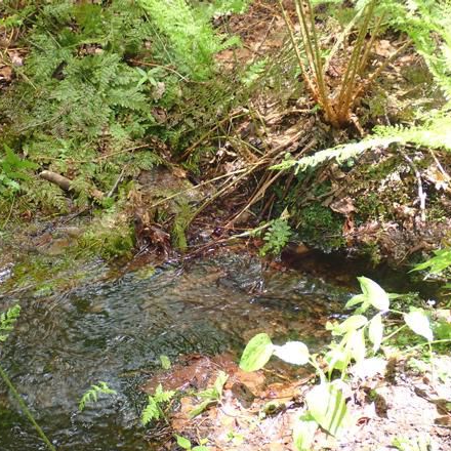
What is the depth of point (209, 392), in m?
2.328
